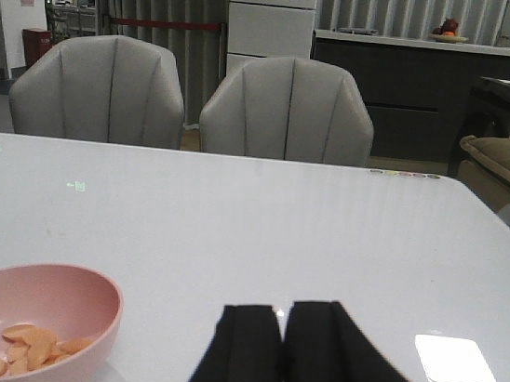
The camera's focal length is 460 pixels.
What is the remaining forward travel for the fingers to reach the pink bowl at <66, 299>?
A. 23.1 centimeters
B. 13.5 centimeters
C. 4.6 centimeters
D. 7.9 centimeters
A. 23.1 centimeters
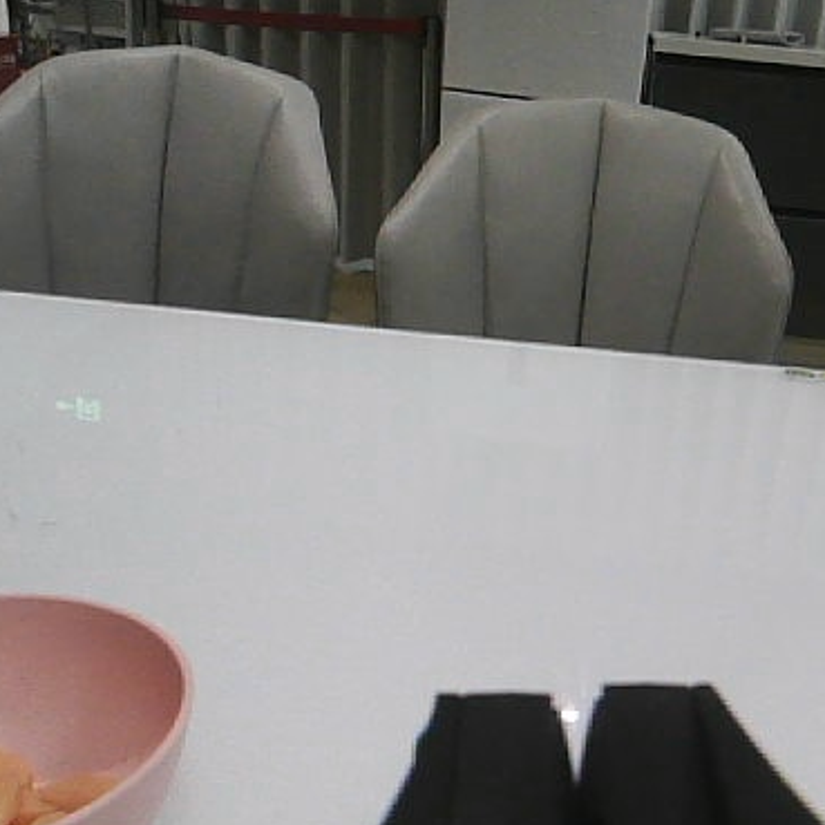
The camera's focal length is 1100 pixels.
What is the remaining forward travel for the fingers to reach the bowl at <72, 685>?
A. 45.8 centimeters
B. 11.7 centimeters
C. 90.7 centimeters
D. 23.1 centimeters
D. 23.1 centimeters
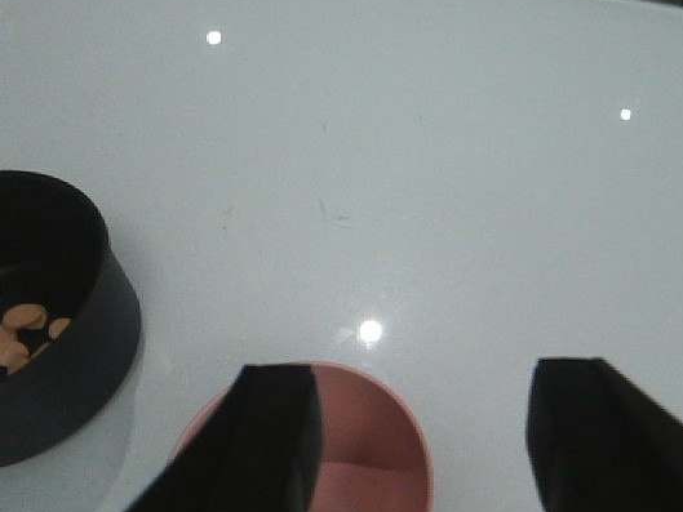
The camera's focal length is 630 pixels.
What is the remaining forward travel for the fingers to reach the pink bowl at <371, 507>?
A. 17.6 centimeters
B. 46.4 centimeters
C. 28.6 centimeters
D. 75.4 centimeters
A. 17.6 centimeters
